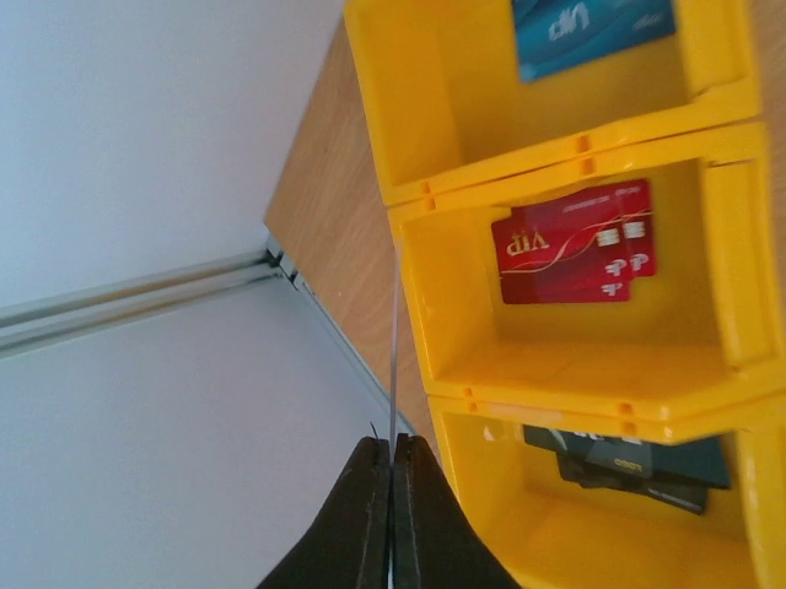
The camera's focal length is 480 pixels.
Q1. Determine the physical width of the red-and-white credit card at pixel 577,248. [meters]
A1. ~0.065 meters.

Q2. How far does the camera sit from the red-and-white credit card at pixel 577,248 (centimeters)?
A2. ~28.8 centimeters.

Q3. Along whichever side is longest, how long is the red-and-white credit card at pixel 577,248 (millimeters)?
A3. ~96 millimeters.

